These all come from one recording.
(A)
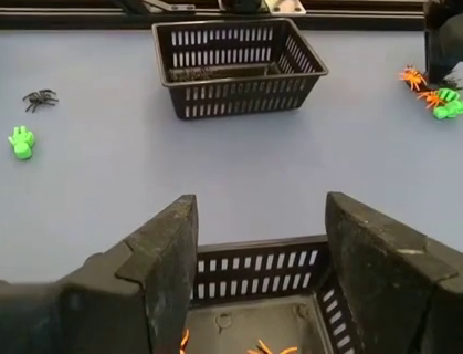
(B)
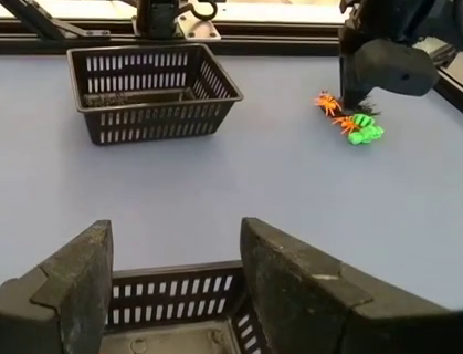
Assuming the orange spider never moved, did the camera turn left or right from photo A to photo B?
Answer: Right.
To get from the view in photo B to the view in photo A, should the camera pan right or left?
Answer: Left.
